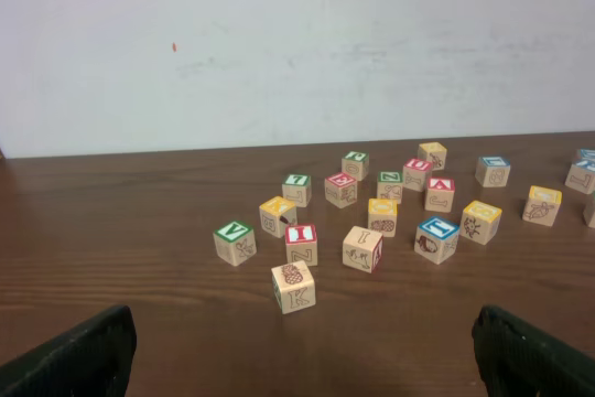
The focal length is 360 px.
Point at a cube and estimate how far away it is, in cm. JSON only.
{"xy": [436, 232], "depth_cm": 34.1}
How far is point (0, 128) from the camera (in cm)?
61.9
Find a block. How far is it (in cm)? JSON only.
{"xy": [360, 243], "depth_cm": 33.6}
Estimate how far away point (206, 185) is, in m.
0.514
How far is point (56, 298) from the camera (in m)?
0.337
